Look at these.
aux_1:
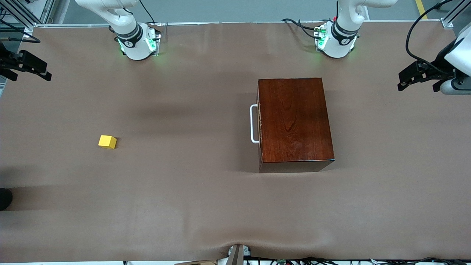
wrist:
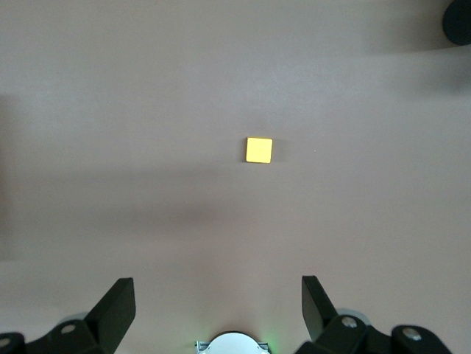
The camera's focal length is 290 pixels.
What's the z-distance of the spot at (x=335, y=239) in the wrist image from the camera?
67.4cm.

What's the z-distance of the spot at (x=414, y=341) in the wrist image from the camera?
9.1cm.

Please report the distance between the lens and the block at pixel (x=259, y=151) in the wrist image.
59.1cm.

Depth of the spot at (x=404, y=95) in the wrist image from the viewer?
60.7cm.

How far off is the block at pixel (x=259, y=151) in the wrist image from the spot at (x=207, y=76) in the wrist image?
19.3cm.

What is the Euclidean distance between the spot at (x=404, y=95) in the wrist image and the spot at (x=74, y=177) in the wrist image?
75.8cm.

